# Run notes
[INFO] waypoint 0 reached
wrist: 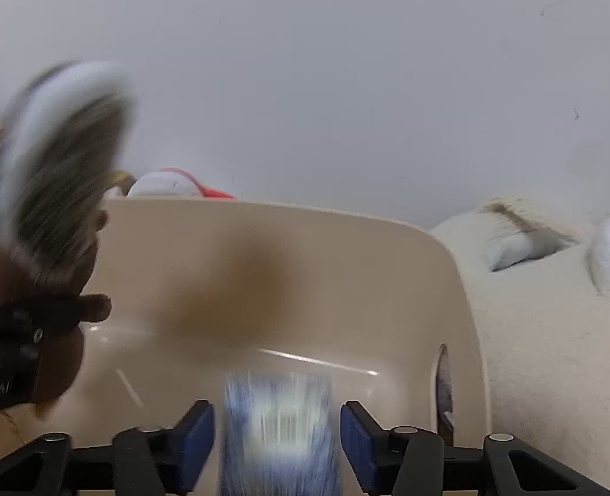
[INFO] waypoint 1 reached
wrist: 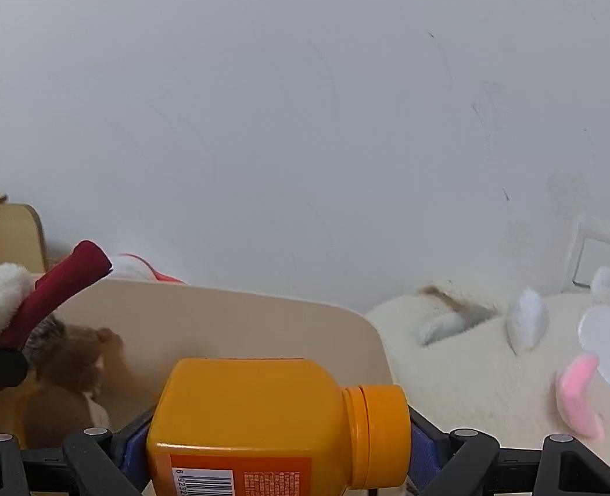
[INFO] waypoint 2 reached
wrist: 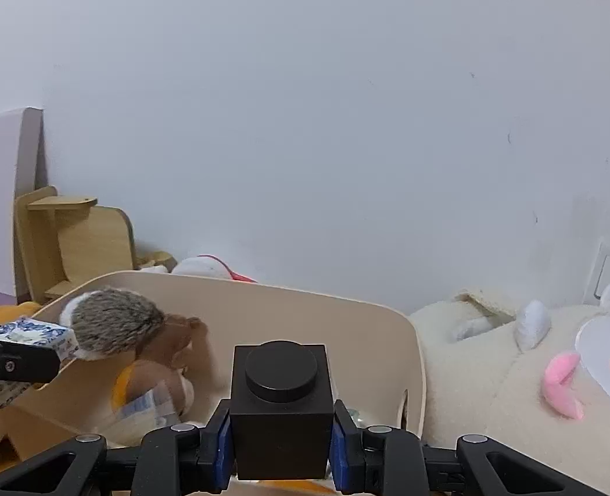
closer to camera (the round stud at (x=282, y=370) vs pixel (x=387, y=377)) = The round stud at (x=282, y=370)
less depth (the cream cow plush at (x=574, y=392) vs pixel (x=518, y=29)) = The cream cow plush at (x=574, y=392)
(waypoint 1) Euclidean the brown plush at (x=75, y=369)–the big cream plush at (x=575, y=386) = 12.1 inches
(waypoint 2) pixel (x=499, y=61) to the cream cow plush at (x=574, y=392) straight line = 14.7 inches
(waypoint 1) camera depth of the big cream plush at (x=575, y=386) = 6.4 inches
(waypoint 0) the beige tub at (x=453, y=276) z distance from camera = 8.6 inches
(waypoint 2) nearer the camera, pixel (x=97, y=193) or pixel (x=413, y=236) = Pixel (x=413, y=236)
